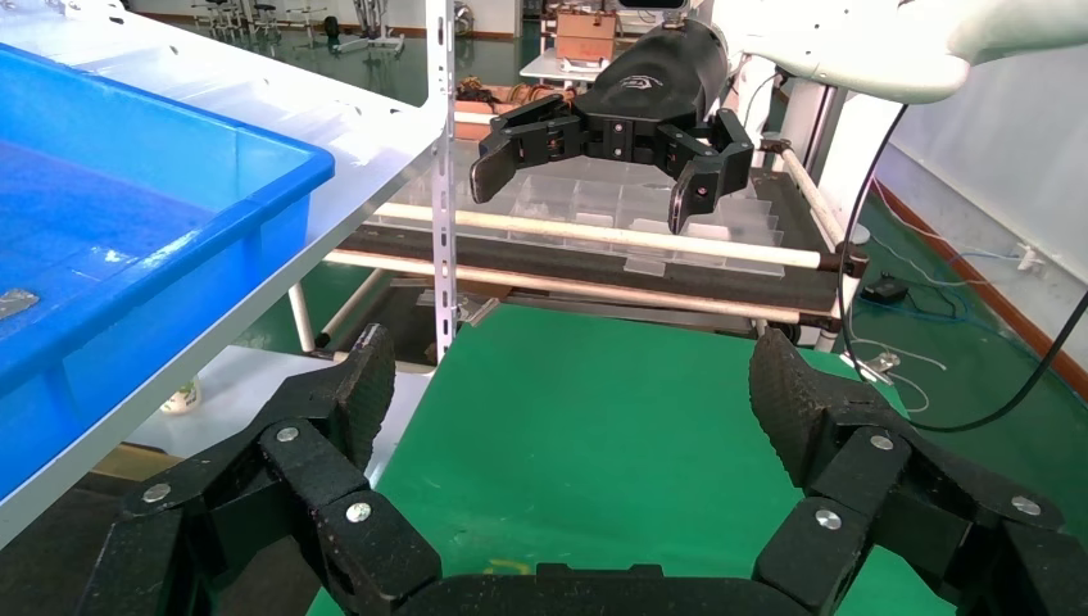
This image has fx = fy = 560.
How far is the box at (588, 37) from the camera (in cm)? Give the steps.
Real size ≈ 31.5 cm
Edges: (557, 36), (614, 38)
Apparent size = √((614 − 557)² + (38 − 36)²) = 57 px
Distance = focal length × real size / apparent size = 560 × 31.5 / 57 = 309.5 cm
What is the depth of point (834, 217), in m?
1.09
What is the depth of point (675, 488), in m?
0.58
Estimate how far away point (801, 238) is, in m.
1.06
